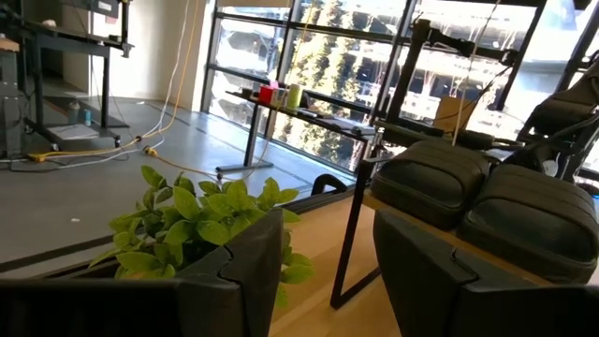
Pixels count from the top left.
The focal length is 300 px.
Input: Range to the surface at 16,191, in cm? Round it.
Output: 205
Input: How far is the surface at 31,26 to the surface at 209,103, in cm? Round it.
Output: 265
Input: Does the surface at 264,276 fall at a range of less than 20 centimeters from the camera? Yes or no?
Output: Yes
